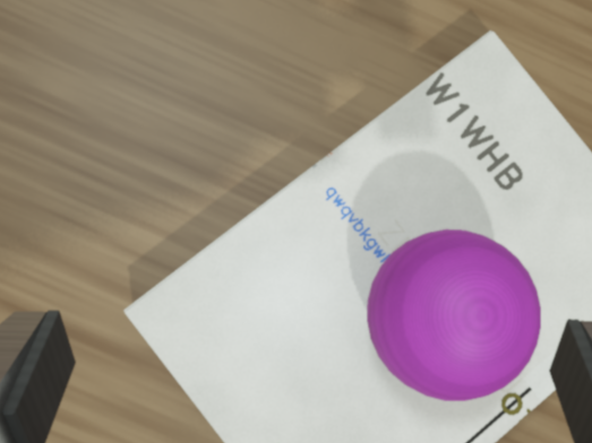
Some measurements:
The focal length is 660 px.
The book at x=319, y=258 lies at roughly 9.7 in from the camera.
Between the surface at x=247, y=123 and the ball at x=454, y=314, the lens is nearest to the ball at x=454, y=314.
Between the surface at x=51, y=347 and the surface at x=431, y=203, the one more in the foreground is the surface at x=51, y=347.
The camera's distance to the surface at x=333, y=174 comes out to 9.9 in.
